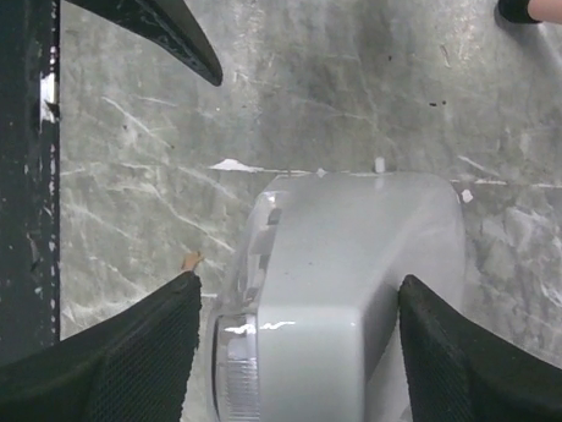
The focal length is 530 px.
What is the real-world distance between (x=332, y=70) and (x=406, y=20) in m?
0.049

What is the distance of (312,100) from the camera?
0.310 metres

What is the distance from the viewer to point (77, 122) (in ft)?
1.130

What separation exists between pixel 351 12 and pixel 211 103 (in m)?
0.097

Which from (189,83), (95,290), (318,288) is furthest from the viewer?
(95,290)

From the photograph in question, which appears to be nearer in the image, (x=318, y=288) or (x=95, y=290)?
(x=318, y=288)

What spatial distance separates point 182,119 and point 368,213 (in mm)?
202

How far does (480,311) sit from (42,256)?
28.0 cm

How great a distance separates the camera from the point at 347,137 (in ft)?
1.007

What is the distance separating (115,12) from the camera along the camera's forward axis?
0.485 feet

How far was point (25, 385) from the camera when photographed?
7.3 centimetres

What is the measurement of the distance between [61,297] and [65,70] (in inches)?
5.77

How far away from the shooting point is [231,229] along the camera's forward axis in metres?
0.328

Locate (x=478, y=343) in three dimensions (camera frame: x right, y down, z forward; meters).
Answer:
(0.035, 0.023, 0.091)

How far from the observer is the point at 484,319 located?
29.9 cm

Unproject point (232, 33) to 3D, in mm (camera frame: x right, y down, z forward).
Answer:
(-28, -105, 317)

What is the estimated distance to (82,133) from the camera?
0.344m

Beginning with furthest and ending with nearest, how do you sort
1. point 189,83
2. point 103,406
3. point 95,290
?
point 95,290 > point 189,83 > point 103,406

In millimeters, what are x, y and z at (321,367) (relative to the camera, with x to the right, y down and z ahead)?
(10, 37, 124)

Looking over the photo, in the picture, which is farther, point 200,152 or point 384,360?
point 200,152

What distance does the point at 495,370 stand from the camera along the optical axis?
7.8 cm

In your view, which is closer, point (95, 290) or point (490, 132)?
point (490, 132)
